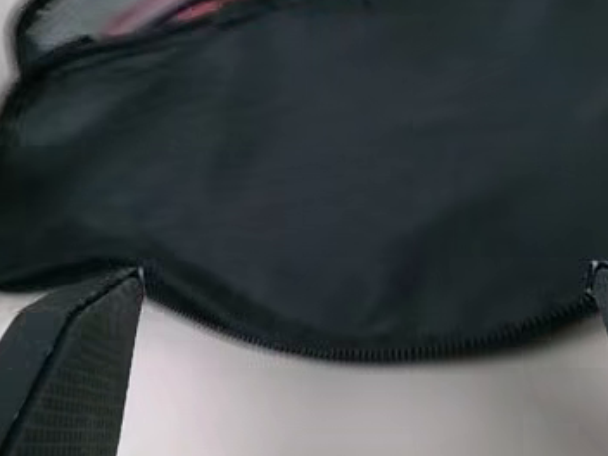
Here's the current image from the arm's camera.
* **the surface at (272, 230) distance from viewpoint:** 21.3 cm.
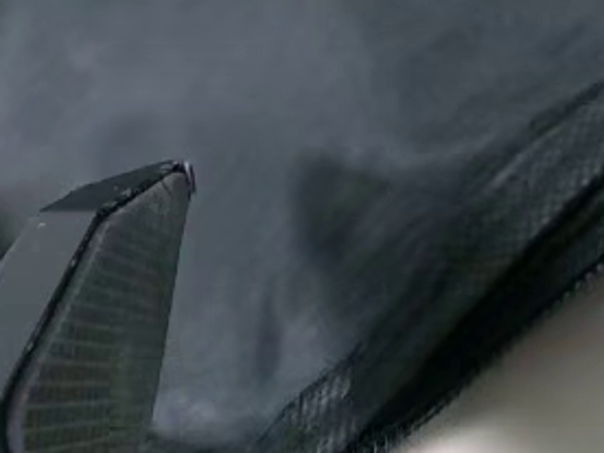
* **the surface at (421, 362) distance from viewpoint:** 11.3 cm.
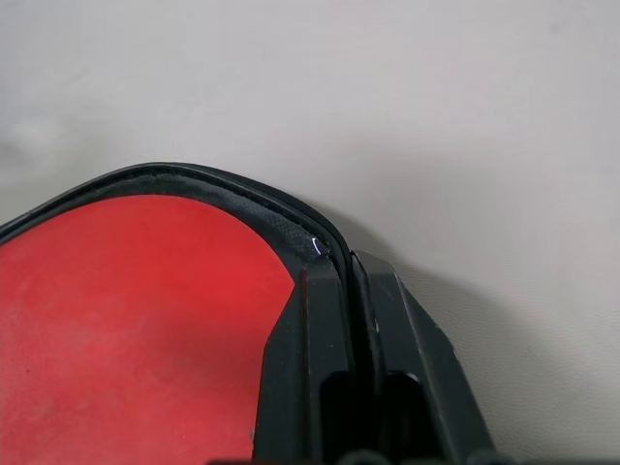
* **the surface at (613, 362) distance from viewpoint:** 8.7 cm.
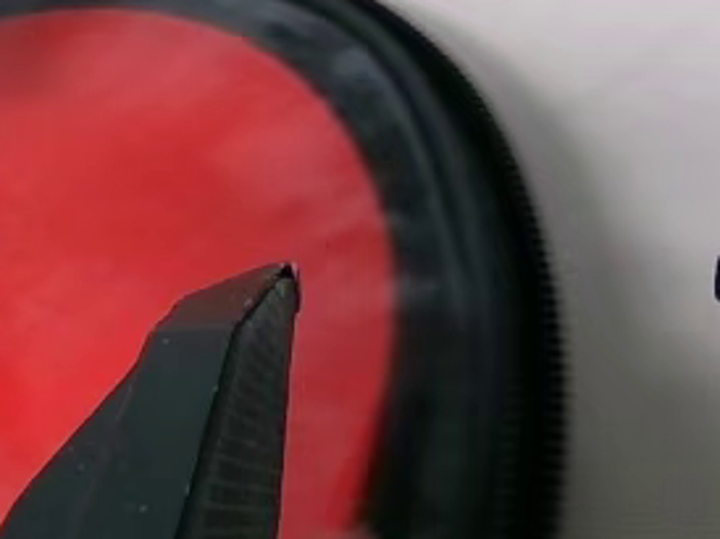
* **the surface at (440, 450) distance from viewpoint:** 10.8 cm.
